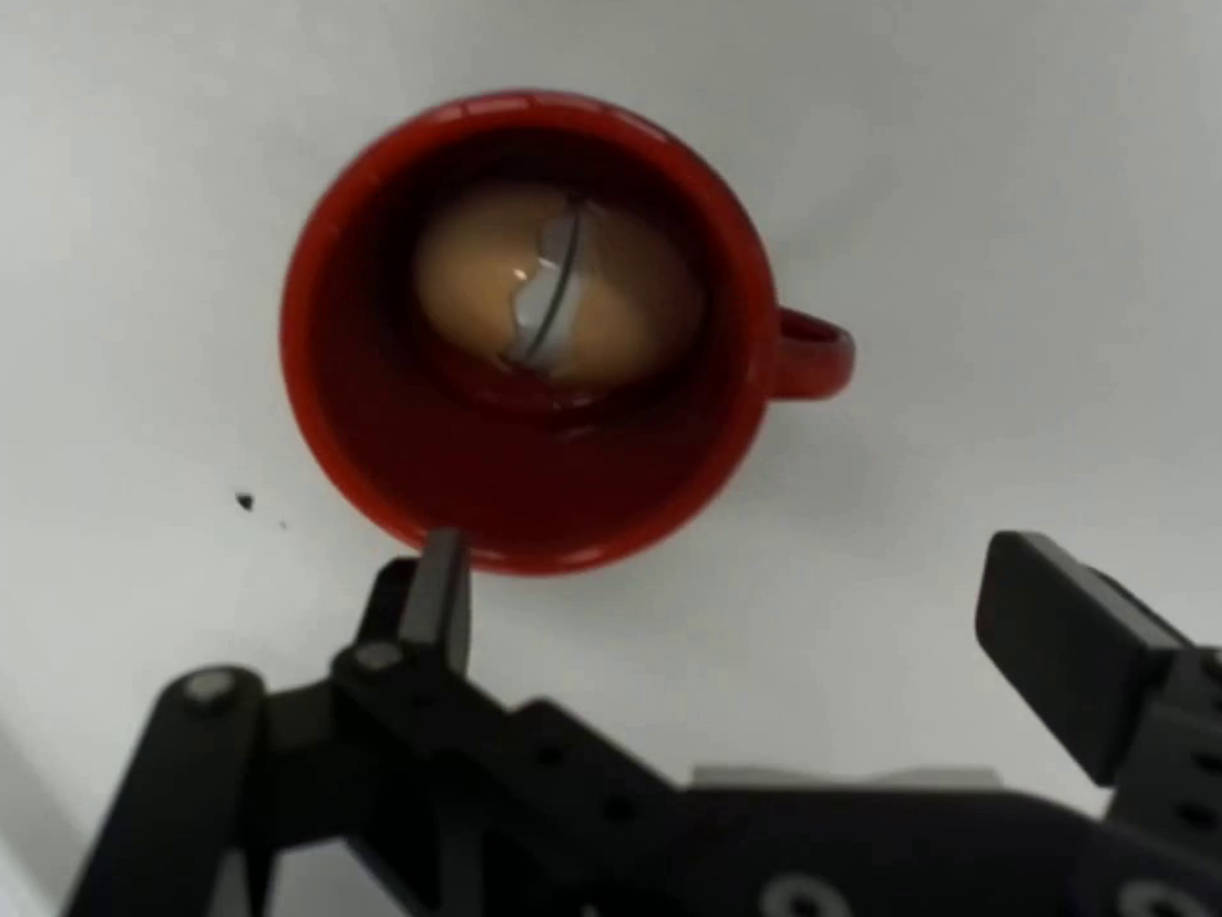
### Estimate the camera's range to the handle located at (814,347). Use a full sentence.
In camera coordinates, the handle located at (814,347) has a depth of 7.6 in.

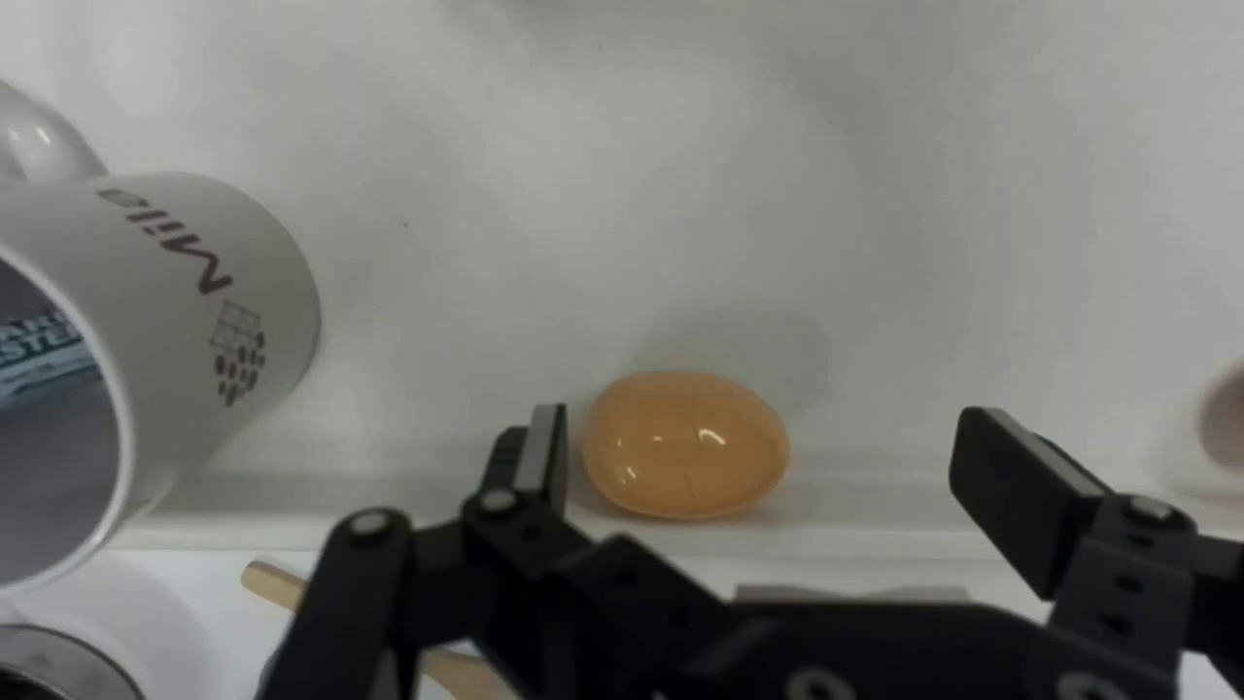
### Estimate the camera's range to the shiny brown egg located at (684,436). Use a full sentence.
In camera coordinates, the shiny brown egg located at (684,436) has a depth of 7.8 in.

